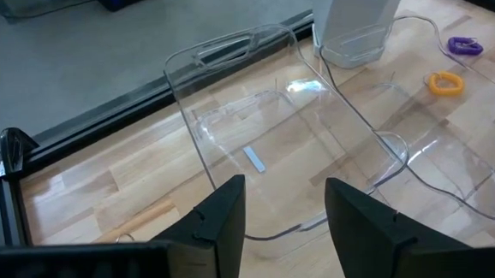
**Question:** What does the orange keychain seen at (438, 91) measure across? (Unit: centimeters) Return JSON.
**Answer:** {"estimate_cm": 5.2}

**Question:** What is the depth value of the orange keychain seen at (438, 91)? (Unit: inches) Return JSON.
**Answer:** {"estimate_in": 16.5}

